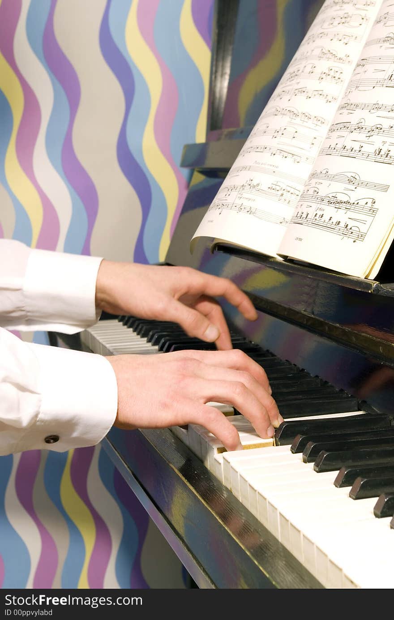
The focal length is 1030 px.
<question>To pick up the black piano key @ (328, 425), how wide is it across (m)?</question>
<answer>0.010</answer>
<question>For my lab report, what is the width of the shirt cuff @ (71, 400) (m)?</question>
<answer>0.078</answer>
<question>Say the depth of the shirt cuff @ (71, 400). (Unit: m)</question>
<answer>0.788</answer>
